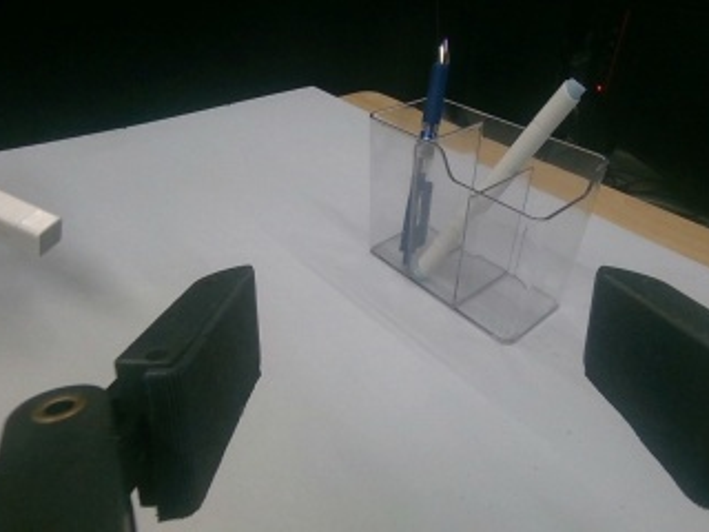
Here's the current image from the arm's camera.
30 cm of clearance, enough for the holder @ <479, 240>? True or false?
Answer: True
